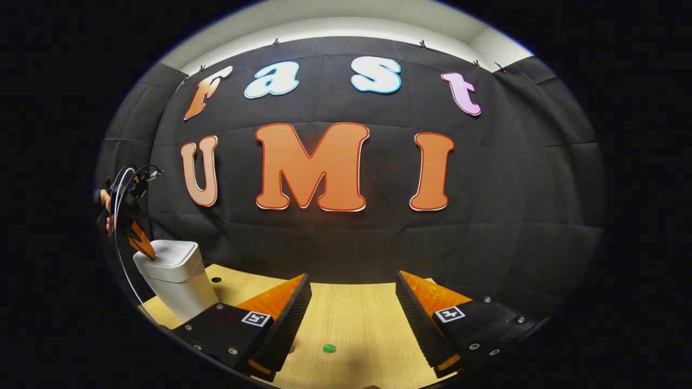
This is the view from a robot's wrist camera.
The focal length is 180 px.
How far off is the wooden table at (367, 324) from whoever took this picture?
40.6 centimetres.
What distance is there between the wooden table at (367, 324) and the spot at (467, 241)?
52.7 centimetres.
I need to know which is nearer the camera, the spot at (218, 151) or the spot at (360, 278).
The spot at (218, 151).
